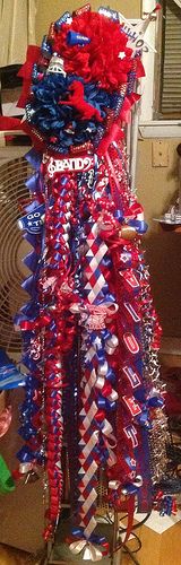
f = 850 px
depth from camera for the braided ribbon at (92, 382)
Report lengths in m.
2.04
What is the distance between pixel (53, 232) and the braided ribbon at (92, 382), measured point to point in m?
0.37
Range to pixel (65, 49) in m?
1.90
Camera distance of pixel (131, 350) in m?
2.03
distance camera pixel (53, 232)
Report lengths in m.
1.99
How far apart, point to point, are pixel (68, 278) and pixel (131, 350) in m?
0.23
